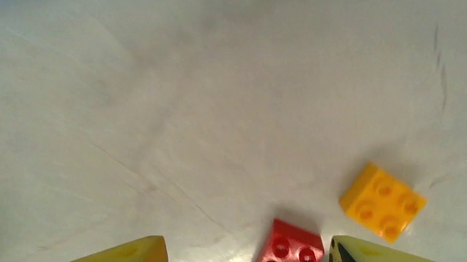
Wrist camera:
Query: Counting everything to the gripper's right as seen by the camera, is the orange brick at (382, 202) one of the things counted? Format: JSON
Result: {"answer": "yes"}
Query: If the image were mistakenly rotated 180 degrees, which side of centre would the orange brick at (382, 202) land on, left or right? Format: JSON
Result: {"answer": "left"}
